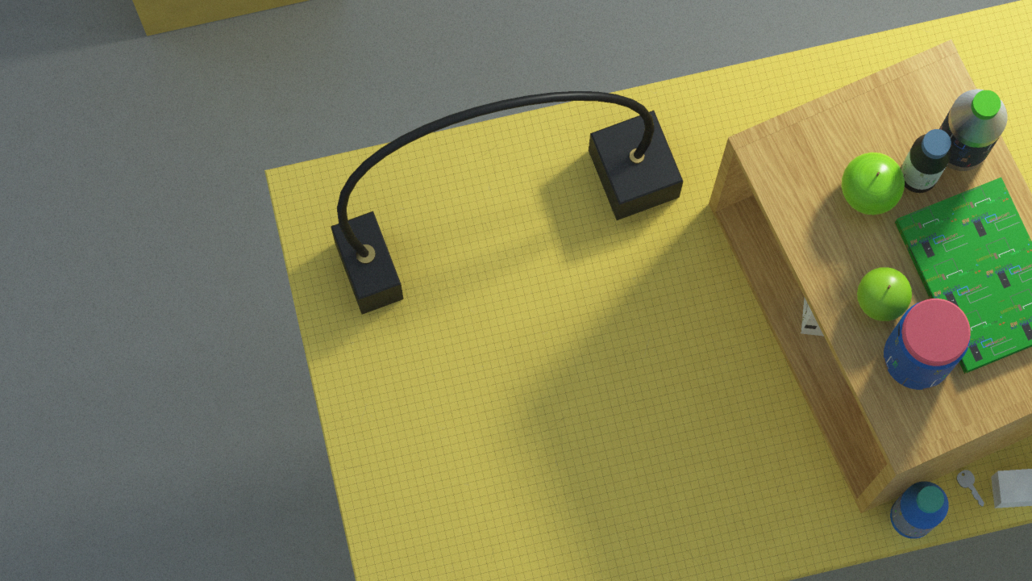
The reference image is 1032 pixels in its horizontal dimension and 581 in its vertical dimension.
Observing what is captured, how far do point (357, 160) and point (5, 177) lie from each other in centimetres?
92.9

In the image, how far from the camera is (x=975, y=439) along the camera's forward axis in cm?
277.7

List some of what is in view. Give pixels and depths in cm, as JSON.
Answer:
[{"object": "bottle", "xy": [926, 160], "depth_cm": 274.0}]

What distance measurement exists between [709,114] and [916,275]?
0.44 metres

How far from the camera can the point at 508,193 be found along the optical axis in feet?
10.24

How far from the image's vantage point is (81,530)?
146.49 inches

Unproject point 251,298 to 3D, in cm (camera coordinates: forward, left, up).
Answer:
(380.7, 40.2, -1.3)

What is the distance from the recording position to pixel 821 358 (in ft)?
10.03

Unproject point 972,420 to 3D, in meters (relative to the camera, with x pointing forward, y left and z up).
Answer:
(2.774, -0.506, -0.144)

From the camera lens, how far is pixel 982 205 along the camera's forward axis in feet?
9.24

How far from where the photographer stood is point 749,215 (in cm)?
309.9

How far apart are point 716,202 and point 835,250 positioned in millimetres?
283

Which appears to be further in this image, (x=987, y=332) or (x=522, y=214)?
(x=522, y=214)

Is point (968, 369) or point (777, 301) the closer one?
point (968, 369)

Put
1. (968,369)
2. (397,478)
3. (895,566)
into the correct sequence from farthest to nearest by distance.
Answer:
(895,566) → (397,478) → (968,369)

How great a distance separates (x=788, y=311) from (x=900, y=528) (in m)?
0.30

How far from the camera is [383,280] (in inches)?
118.49

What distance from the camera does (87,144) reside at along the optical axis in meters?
3.86
